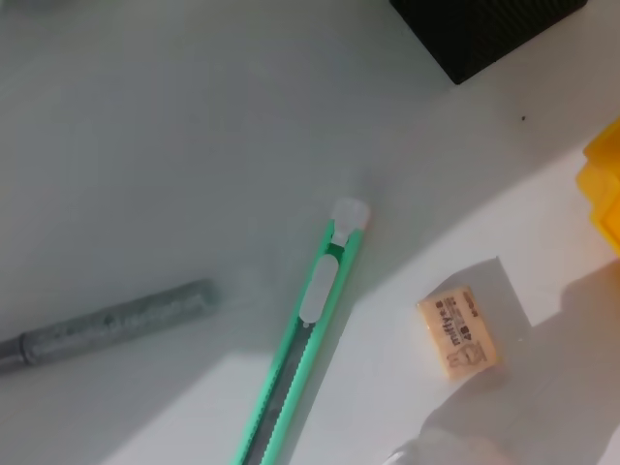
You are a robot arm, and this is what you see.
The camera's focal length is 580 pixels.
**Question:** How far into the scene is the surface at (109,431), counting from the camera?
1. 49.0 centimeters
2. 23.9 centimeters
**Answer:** 2

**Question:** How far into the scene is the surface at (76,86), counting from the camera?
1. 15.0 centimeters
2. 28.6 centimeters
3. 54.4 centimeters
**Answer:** 2

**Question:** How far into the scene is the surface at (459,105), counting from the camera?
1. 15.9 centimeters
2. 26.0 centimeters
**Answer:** 2

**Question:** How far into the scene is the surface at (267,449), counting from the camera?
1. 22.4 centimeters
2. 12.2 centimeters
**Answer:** 1

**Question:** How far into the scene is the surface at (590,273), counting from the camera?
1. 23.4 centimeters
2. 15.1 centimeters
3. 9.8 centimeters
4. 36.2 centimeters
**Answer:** 1

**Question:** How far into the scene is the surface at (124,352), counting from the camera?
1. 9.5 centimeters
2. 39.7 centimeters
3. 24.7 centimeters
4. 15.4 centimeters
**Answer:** 3

